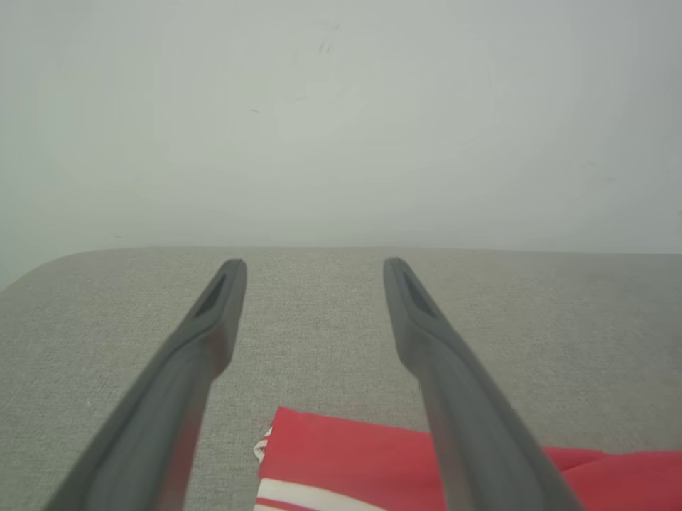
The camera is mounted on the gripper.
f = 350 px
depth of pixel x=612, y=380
roughly 29.7 centimetres
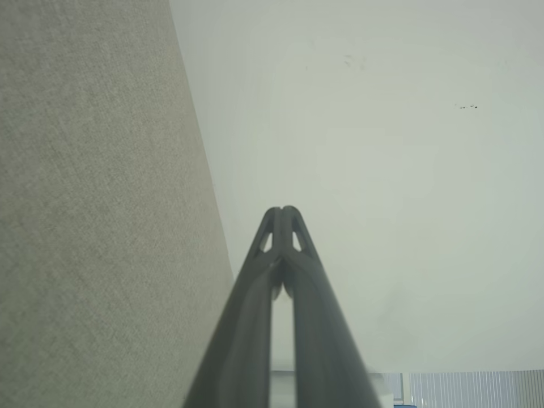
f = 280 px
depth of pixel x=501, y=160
roughly 50.9 centimetres
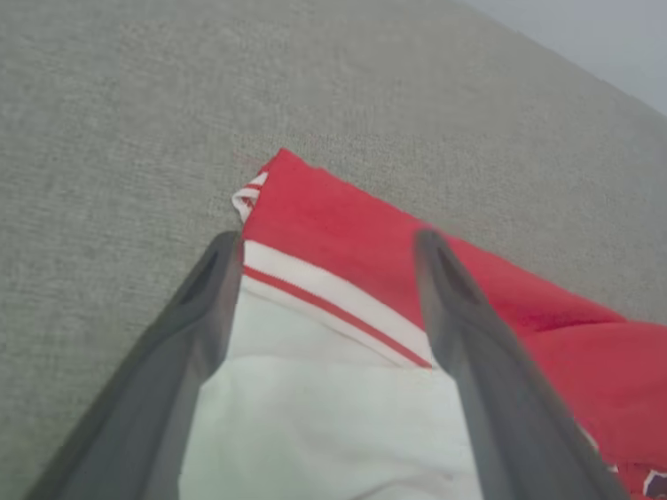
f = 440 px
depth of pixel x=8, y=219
roughly 15.1 centimetres
